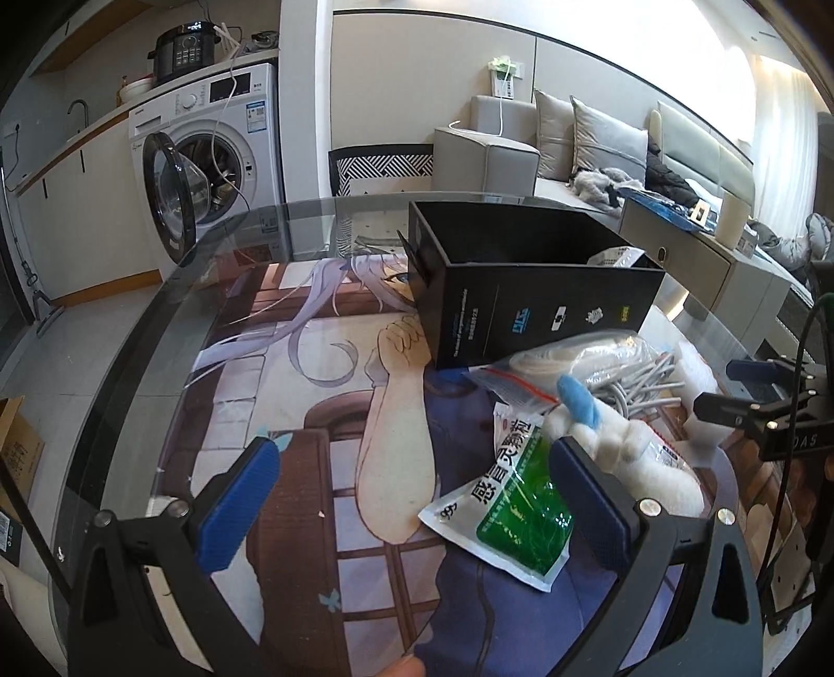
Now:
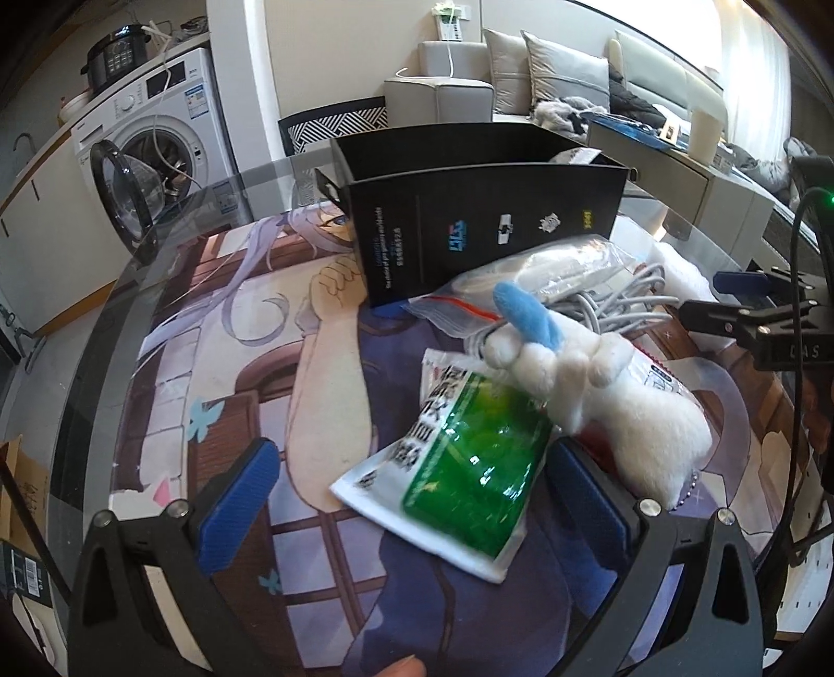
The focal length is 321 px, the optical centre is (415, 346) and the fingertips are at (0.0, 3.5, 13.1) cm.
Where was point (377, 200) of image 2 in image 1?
[465, 283]
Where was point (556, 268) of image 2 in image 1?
[600, 362]
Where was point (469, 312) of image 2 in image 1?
[529, 391]
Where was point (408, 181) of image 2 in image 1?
[494, 271]
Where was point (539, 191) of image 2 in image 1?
[591, 289]
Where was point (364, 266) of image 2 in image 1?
[438, 334]
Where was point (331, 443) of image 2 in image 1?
[398, 487]
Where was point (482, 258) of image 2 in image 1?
[536, 341]
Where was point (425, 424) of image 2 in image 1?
[501, 467]
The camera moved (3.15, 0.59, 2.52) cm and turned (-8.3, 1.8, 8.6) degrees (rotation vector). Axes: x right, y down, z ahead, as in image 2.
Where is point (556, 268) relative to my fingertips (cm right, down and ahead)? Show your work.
Same point in image 1: (600, 362)
Lens distortion: too large to triangulate
Depth ≈ 12.9 cm
Right of the camera ≈ 6.2 cm
Down from the camera ≈ -3.4 cm
Offset = (right, down, depth) − fingertips = (6.2, -3.4, 12.9) − (0.0, 3.5, 13.1) = (6.2, -6.9, -0.2) cm
Would the fingertips close on that exact spot? no
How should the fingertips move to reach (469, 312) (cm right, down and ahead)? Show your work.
Same point in image 1: (529, 391)
Lens distortion: too large to triangulate
Depth ≈ 12.7 cm
Right of the camera = (x − centre x) × depth ÷ focal length = (469 − 415) × 12.7 ÷ 321 = 2.1 cm
Down from the camera = (y − centre y) × depth ÷ focal length = (312 − 346) × 12.7 ÷ 321 = -1.3 cm
Offset = (right, down, depth) − fingertips = (2.1, -1.3, 12.7) − (0.0, 3.5, 13.1) = (2.1, -4.8, -0.4) cm
Would the fingertips close on that exact spot? no
